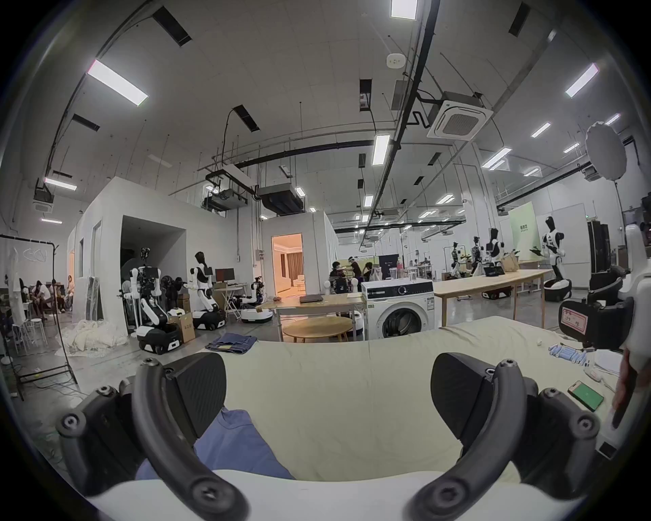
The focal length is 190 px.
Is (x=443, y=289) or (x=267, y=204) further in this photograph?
(x=267, y=204)

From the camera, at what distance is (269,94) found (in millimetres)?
3412

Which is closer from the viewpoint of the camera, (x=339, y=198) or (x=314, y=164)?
(x=314, y=164)

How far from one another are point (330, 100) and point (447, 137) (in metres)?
3.062

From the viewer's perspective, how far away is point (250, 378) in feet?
2.247

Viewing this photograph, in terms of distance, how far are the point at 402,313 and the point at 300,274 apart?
5605 mm

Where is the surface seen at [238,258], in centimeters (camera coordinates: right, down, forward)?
(-297.4, -9.7, 612.8)

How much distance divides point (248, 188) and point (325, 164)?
11.339 feet

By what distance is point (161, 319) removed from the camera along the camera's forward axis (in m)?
2.022

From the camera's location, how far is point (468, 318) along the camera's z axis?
2607 millimetres

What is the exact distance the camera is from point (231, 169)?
12.106 ft

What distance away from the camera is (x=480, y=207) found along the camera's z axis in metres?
5.139

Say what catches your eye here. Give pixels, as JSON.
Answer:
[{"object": "shirt", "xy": [233, 448]}]

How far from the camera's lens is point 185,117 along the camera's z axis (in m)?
3.314

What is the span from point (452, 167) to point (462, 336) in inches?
308.98

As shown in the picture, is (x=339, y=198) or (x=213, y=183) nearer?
(x=213, y=183)

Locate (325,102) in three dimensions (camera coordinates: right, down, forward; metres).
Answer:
(-0.016, -4.146, 3.963)

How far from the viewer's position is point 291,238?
22.910 ft
